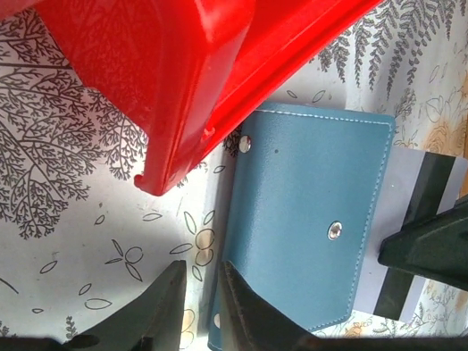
Q: If you kept only the pixel columns with index below width / 2, would the wallet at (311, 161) still be visible?
Options: yes | no
A: no
Q: Turning the photo upside down by spinning it 180 degrees, on which side would the wallet appear, left or right?
Options: right | left
A: left
